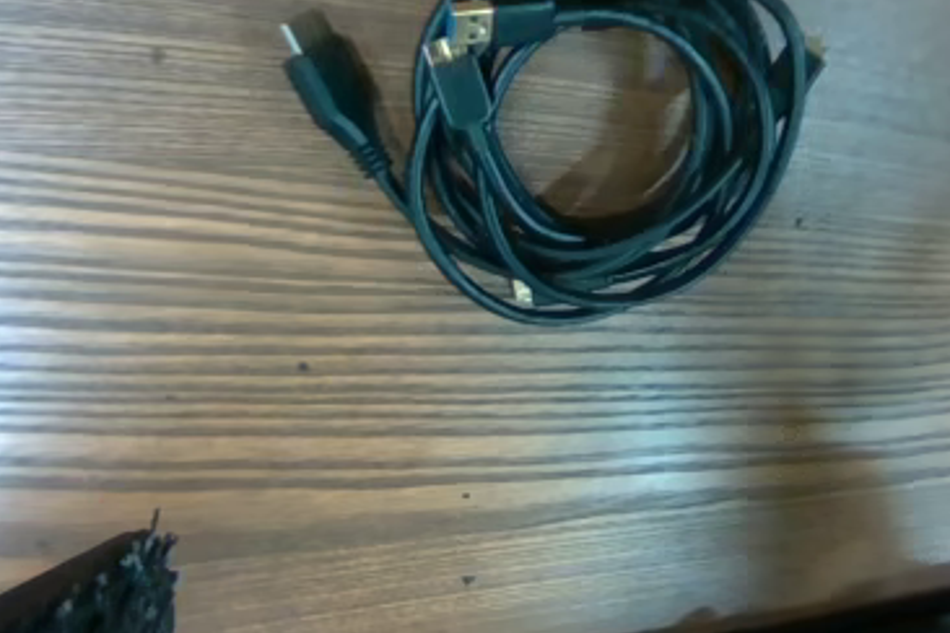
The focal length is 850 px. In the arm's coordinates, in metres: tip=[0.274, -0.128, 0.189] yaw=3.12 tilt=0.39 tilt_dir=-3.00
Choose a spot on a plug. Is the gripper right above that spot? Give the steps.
Plug: pixel (325, 66)
Going straight down, the gripper lands at: (344, 162)
Gap right in the picture ~ -0.005 m
Gap up in the picture ~ 0.033 m
Picture right, in the arm's axes = (cos(yaw), sin(yaw)) = (cos(3.12), sin(3.12)) = (-1.000, 0.022)
Picture up, in the arm's axes = (-sin(yaw), cos(yaw)) = (-0.022, -1.000)
Move = gap right * picture right + gap up * picture up = -0.005 * (-1.000, 0.022) + 0.033 * (-0.022, -1.000) = (0.004, -0.033) m
Goal = tip + move = (0.274, -0.128) + (0.004, -0.033) = (0.278, -0.161) m
Distance to move = sqrt(0.004**2 + (-0.033)**2) = 0.033 m
Lined up (within 0.02 m)? 0.033 >= 0.02, so no
